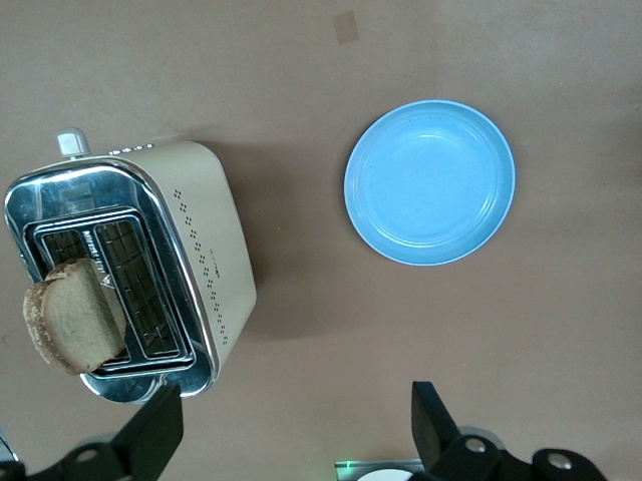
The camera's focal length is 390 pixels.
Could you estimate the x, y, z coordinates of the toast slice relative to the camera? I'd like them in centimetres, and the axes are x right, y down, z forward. [-22.3, 7.7, 34.5]
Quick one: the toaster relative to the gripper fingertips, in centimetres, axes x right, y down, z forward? [-13.9, -9.1, 16.4]
